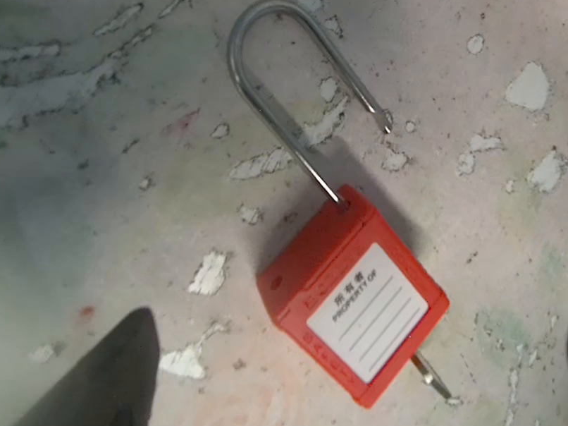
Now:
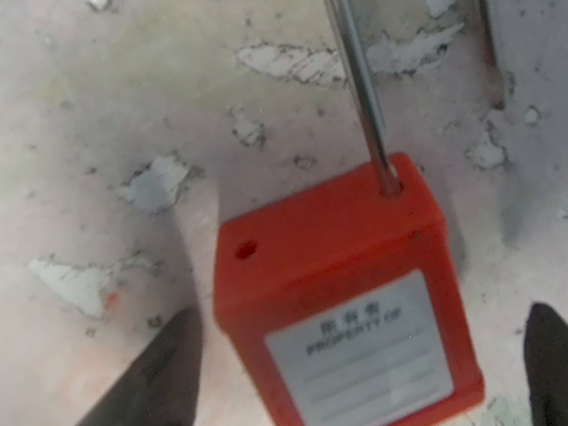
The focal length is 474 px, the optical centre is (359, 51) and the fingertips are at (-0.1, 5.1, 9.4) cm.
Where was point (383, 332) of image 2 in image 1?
[371, 288]
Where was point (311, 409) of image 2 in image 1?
[350, 355]
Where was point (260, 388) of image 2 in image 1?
[314, 356]
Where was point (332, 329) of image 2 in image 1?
[342, 299]
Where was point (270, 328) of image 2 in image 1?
[307, 315]
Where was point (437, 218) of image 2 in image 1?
[374, 208]
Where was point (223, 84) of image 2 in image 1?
[227, 196]
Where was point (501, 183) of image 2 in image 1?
[412, 174]
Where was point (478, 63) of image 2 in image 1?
[365, 113]
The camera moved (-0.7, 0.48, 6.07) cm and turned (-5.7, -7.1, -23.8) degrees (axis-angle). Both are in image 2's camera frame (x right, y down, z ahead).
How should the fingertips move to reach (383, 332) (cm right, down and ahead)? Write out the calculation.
In image 1: (371, 288)
Lens distortion: small
Without the rotation = (371, 288) rotated by (5.7, 7.1, 23.8) degrees = (343, 230)
Disparity in y = 230 - 332 = -102 px
Pixels from centre = 230 - 51 = 179 px
Depth = (focal length · move down - pixels from centre · move ahead) / disparity = (474 · 0.48 - 179 · 6.07) / (-102) = (227.52 - 1086.53) / (-102) = -859.01 / (-102) = 8.4 cm
Right of the camera ≈ 0.4 cm
Down from the camera ≈ 4.6 cm
From the fingertips = (right, down, depth) - fingertips = (0.4, 4.6, 8.4) - (-0.1, 5.1, 9.4) = (0.5, -0.5, -1.0) cm
Between the fingers? yes
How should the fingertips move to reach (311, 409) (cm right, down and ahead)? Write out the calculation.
In image 1: (350, 355)
Lens distortion: small
Without the rotation = (350, 355) rotated by (5.7, 7.1, 23.8) degrees = (301, 275)
Disparity in y = 275 - 409 = -134 px
Pixels from centre = 275 - 51 = 224 px
Depth = (focal length · move down - pixels from centre · move ahead) / disparity = (474 · 0.48 - 224 · 6.07) / (-134) = (227.52 - 1359.68) / (-134) = -1132.16 / (-134) = 8.4 cm
Right of the camera ≈ -0.8 cm
Down from the camera ≈ 5.9 cm
From the fingertips = (right, down, depth) - fingertips = (-0.8, 5.9, 8.4) - (-0.1, 5.1, 9.4) = (-0.7, 0.8, -1.0) cm
Between the fingers? yes
